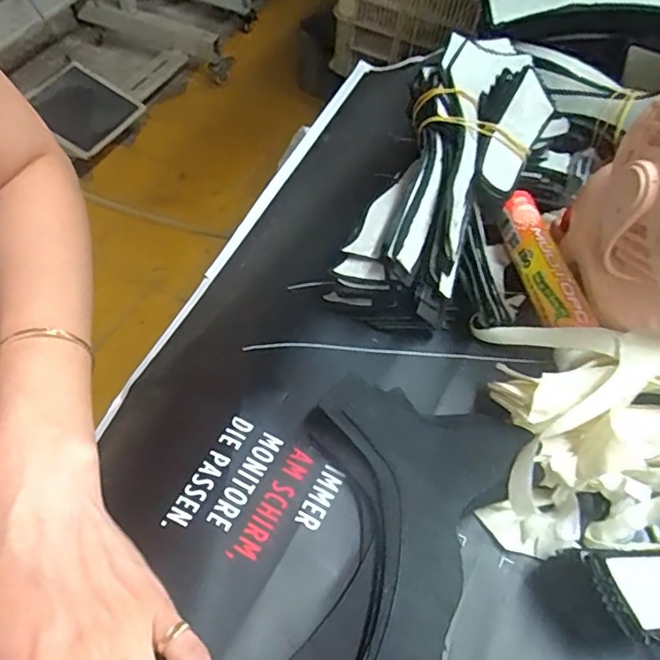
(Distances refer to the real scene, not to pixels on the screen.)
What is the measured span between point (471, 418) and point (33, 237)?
0.820 ft

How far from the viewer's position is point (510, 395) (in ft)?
1.002

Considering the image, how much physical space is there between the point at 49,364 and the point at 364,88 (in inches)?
19.62

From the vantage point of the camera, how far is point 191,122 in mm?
1615

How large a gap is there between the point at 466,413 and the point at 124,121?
1482mm

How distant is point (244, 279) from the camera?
437mm

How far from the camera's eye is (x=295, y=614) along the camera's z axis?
0.804 ft

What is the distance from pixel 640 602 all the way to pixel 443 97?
0.302 m

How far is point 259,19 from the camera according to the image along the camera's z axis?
1779 millimetres

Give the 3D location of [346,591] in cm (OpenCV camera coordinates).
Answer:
(0.8, 12.1, 25.0)

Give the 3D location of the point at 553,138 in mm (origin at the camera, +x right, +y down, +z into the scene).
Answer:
(150, -127, 418)

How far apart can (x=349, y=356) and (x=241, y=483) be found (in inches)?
4.02

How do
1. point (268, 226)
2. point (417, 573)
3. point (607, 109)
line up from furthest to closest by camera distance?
1. point (268, 226)
2. point (607, 109)
3. point (417, 573)

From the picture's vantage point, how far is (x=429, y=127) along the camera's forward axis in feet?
1.235

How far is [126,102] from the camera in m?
1.505

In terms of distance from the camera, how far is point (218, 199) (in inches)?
57.57

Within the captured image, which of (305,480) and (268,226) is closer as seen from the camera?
(305,480)

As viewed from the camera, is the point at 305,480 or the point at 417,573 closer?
the point at 417,573

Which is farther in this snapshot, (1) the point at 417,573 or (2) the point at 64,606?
(1) the point at 417,573

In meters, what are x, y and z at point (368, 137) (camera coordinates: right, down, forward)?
(0.036, -0.191, 0.610)

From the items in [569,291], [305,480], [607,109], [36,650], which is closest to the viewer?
[36,650]

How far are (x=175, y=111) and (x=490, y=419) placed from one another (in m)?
1.558

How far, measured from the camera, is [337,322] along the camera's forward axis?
14.00 inches
